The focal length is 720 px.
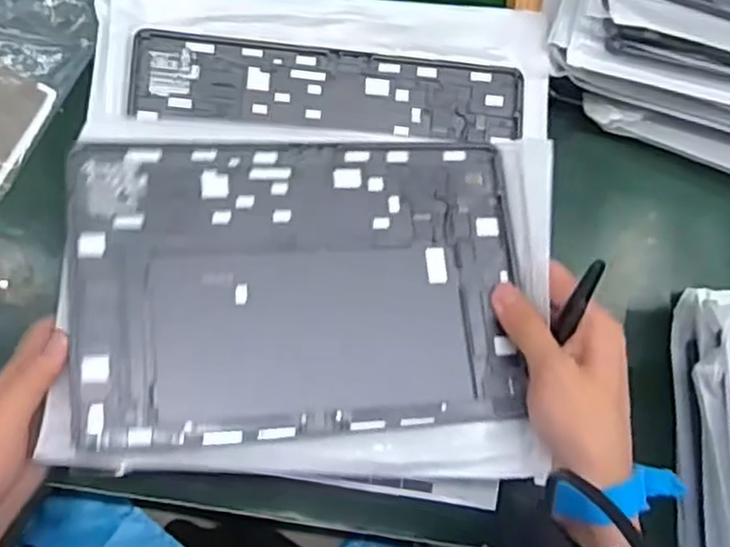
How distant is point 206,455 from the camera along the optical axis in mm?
362

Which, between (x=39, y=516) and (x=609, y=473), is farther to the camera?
(x=39, y=516)

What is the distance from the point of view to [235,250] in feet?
1.298

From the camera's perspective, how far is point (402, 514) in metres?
0.484

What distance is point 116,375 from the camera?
1.173ft

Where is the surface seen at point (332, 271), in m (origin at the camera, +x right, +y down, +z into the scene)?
(-0.020, -0.001, 0.409)

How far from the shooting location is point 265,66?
46.8 cm

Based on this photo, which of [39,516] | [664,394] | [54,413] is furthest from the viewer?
[39,516]

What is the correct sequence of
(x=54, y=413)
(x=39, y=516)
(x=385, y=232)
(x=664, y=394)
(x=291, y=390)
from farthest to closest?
(x=39, y=516)
(x=664, y=394)
(x=385, y=232)
(x=291, y=390)
(x=54, y=413)

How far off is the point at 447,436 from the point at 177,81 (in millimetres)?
275

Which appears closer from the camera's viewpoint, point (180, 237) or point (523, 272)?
point (180, 237)

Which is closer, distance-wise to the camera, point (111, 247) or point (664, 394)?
point (111, 247)

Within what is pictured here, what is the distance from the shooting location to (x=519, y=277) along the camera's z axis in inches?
17.15

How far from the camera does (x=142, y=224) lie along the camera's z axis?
381mm

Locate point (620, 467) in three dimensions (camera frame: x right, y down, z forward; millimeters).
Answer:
(136, 105, 397)

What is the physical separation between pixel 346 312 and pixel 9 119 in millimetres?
268

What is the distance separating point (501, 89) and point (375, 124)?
0.292ft

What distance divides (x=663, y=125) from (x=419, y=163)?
0.197 m

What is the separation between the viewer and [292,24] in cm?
47.8

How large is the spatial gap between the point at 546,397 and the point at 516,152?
0.503 ft

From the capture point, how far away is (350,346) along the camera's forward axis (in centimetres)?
40.1

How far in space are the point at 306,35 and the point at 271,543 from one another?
0.427 metres

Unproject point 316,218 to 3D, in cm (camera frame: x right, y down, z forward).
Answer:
(-2.9, -3.1, 41.5)
